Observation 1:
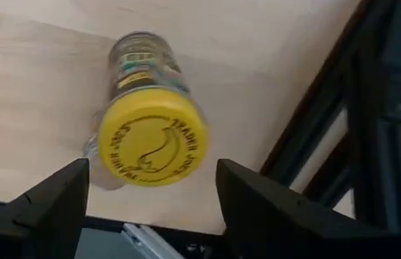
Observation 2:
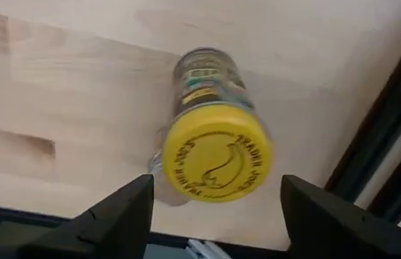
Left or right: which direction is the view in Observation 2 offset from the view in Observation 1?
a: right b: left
b
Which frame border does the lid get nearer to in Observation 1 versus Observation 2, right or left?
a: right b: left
b
